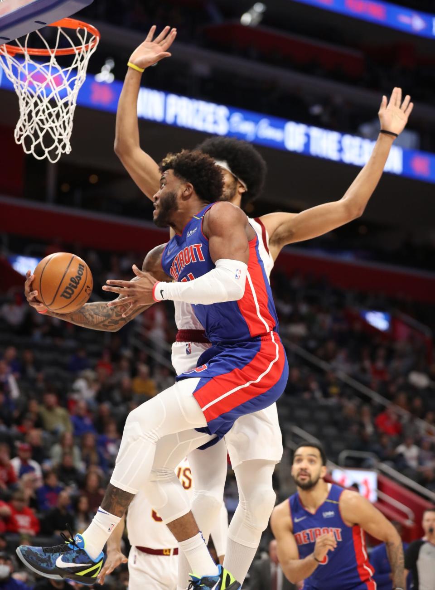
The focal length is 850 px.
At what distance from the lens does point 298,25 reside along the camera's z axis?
25.8 meters

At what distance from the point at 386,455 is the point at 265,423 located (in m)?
10.9

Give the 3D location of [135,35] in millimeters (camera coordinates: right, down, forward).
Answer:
(-1869, -5929, 19359)

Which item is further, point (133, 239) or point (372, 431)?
point (133, 239)

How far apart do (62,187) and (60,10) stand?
772 inches

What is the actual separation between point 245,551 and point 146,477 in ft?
2.75

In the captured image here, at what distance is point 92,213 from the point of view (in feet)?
65.9

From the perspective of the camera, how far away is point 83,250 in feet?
60.2

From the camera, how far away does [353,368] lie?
1855cm

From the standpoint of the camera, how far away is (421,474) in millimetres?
14289

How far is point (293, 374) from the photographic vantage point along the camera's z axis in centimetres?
1606

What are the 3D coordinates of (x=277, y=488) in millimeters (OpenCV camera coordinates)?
(896, 2886, 12648)

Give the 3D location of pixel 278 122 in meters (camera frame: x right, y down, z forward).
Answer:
(1.36, -3.84, 18.88)

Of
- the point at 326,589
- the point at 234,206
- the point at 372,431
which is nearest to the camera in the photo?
the point at 234,206

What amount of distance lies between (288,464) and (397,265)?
12.1 m

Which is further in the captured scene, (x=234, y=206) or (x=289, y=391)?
(x=289, y=391)

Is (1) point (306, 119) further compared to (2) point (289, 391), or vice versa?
(1) point (306, 119)

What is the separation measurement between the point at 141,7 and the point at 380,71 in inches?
300

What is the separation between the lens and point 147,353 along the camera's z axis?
15.5 m

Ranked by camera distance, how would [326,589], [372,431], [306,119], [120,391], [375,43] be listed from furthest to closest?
[375,43] → [306,119] → [372,431] → [120,391] → [326,589]

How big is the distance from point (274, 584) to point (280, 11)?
2002 centimetres

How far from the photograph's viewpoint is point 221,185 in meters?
4.27

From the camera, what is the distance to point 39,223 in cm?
1914
